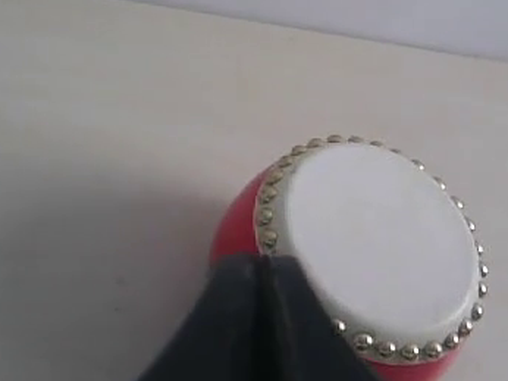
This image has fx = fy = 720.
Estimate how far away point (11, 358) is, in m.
0.37
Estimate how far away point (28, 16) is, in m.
0.52
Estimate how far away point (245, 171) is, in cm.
49.7
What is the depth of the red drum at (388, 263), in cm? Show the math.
True size ≈ 12.7 cm
Opposite edges: (262, 172), (475, 326)
Size in pixels = sqrt((475 - 262)^2 + (326 - 172)^2) = 263 px
Depth = focal length * true size / size in pixels = 720 * 12.7 / 263 = 34.8 cm
